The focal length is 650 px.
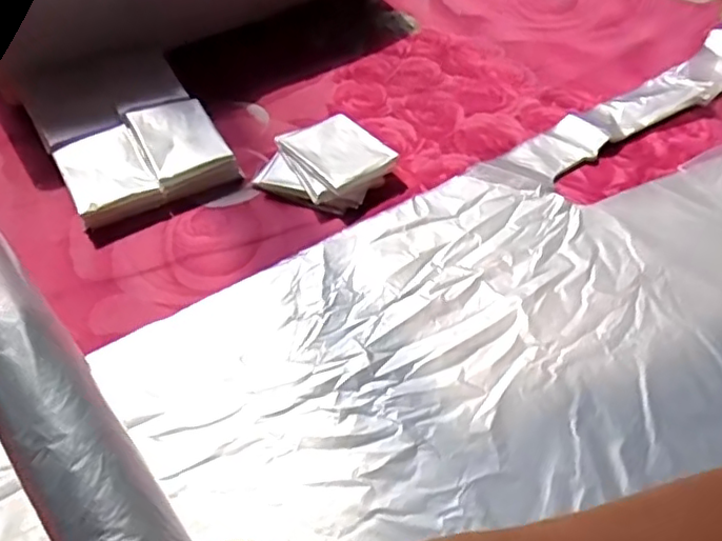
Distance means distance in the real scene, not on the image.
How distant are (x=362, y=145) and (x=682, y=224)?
0.246 m

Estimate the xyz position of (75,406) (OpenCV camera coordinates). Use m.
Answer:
(-0.110, 0.053, 0.252)

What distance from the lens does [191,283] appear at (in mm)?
470

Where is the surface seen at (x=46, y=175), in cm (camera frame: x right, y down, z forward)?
(-25.8, -7.8, 53.5)

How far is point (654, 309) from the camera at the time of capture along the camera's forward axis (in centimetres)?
44.0

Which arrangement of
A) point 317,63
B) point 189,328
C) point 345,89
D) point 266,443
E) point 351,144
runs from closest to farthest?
point 266,443, point 189,328, point 351,144, point 345,89, point 317,63

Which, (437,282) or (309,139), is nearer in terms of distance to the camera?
(437,282)

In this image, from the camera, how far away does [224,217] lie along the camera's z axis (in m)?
0.506

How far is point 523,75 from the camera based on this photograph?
1.955 feet

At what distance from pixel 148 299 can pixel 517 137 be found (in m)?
0.325

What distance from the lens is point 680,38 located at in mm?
627

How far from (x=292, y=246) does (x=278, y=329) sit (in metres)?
0.073

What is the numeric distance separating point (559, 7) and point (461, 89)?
164mm

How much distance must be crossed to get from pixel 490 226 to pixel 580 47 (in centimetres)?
25.3

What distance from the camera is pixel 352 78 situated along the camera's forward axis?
0.602m

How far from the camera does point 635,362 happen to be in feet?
1.365

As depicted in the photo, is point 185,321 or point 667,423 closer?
point 667,423

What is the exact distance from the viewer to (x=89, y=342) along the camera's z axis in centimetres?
43.8

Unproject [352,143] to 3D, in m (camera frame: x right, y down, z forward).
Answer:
(-0.007, -0.100, 0.513)

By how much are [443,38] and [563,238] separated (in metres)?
0.261

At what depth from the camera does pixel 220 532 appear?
0.356 m

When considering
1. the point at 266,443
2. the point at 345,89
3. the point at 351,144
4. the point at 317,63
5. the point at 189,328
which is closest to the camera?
the point at 266,443

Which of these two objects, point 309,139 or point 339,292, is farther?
point 309,139
